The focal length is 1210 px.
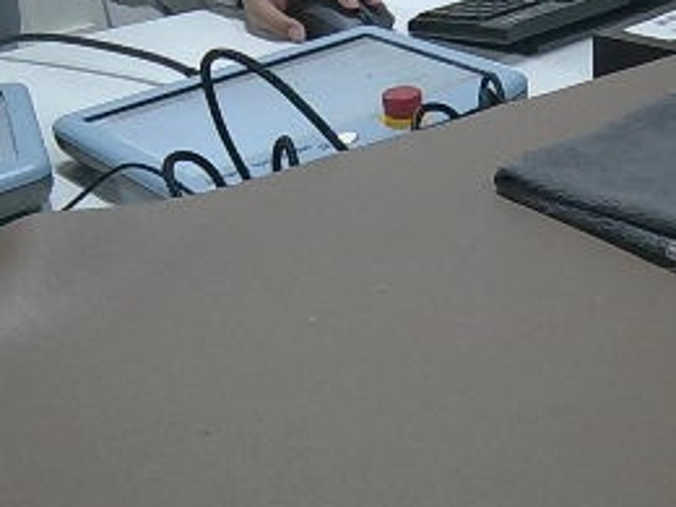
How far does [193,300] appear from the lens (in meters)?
0.484

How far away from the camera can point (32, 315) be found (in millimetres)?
483

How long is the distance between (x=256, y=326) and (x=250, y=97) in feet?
1.613

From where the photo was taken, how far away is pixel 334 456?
0.380 meters

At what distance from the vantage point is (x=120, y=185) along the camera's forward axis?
0.839m

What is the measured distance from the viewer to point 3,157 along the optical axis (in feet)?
2.864

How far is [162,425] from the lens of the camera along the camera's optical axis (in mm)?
407

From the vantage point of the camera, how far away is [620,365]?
0.409 meters

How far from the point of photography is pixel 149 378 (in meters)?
0.433

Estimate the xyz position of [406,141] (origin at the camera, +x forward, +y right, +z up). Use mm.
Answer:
(617, 35, 57)

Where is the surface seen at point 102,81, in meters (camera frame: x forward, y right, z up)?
(1.085, -0.200, 0.147)

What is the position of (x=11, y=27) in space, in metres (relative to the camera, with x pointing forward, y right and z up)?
(1.314, -0.332, 0.232)

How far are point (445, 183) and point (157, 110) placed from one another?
1.344 ft

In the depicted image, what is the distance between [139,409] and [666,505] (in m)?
0.180

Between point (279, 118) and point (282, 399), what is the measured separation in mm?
490

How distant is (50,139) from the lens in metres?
0.955
